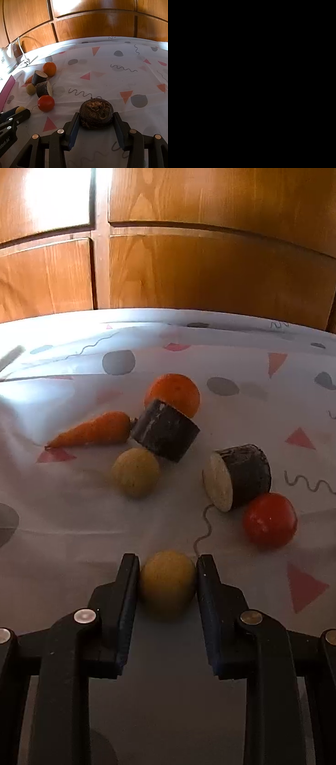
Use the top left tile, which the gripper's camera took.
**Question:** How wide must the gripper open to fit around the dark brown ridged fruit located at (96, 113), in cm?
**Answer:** 4.4 centimeters

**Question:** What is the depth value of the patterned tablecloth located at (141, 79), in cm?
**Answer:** 16.8 centimeters

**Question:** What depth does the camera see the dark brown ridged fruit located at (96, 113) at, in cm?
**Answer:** 10.5 centimeters

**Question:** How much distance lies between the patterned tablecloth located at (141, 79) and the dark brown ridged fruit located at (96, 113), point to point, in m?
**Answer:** 0.125 meters

